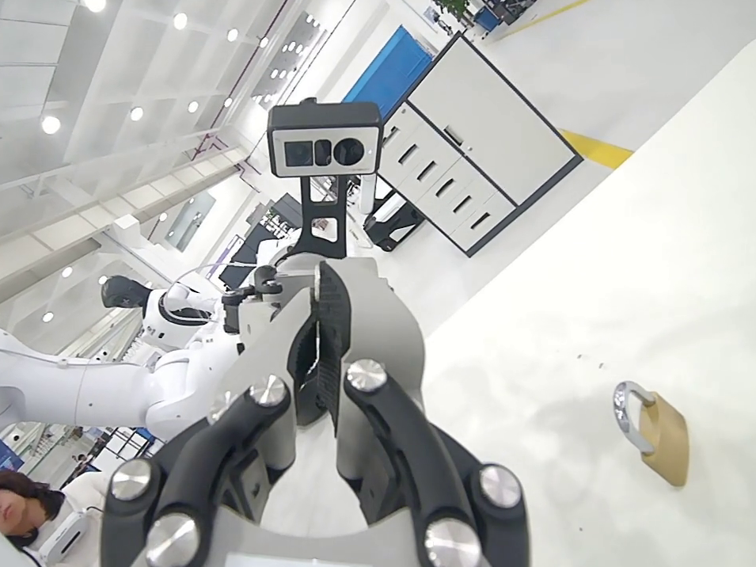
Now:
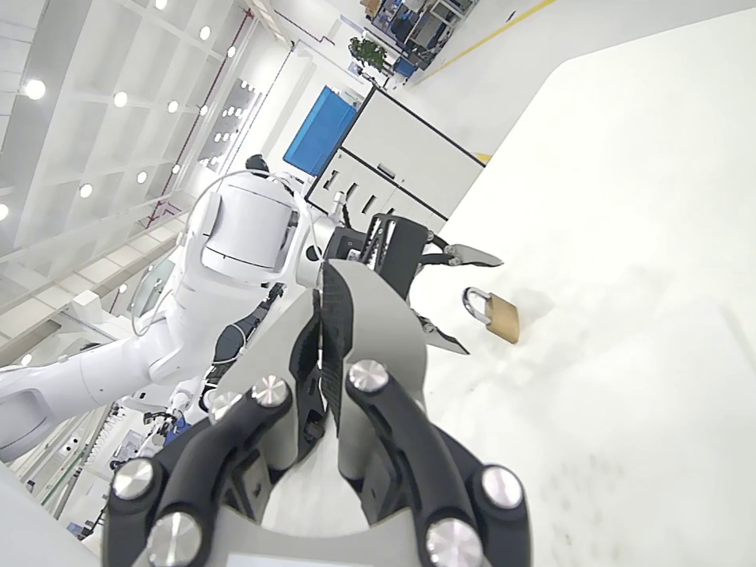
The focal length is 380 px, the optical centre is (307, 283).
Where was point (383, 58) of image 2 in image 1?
[465, 6]
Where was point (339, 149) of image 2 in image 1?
[404, 102]
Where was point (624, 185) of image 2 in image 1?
out of view
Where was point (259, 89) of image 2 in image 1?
[324, 26]
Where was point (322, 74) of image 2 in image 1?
[395, 16]
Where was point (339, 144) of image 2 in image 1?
[405, 97]
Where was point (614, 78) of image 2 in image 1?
out of view
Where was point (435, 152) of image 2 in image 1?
[516, 121]
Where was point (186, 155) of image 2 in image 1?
[240, 89]
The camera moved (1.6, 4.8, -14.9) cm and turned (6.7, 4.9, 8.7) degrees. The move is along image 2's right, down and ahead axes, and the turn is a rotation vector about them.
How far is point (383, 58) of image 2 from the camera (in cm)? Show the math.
Match in image 1: (465, 6)
Lens distortion: small
With the camera's turn undone = (465, 6) rotated by (-6.7, -4.9, -8.7) degrees = (382, 59)
Disparity in x = 382 - 383 = -1 px, too small to triangulate
Estimated depth ≈ 599.1 cm
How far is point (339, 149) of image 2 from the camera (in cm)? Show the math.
Match in image 1: (404, 102)
Lens distortion: small
With the camera's turn undone = (404, 102) rotated by (-6.7, -4.9, -8.7) degrees = (343, 147)
Disparity in x = 343 - 339 = 4 px, too small to triangulate
Estimated depth ≈ 230.5 cm
